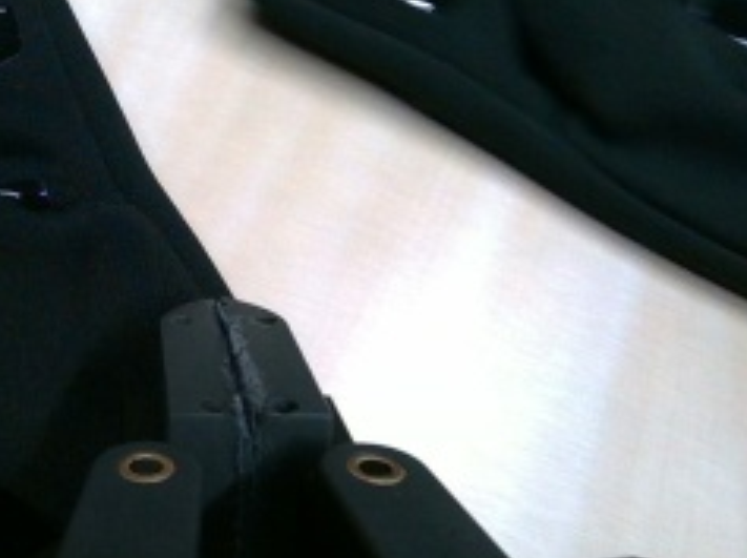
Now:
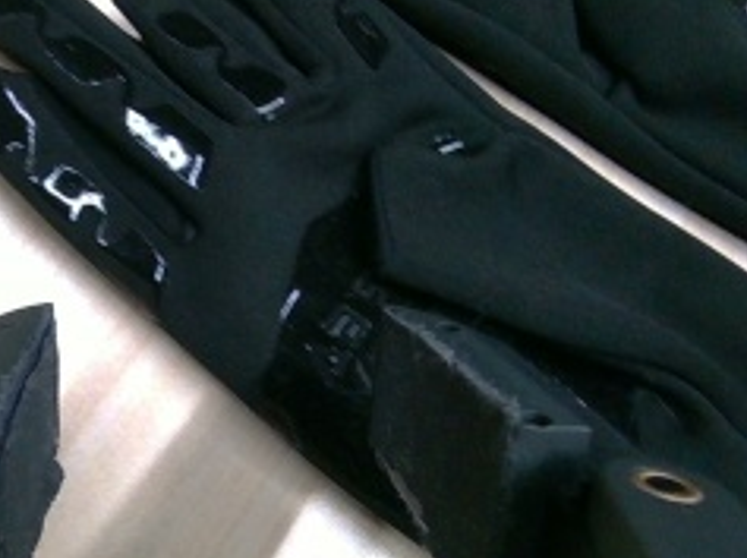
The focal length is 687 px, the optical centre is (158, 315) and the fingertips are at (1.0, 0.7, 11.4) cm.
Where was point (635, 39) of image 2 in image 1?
[580, 58]
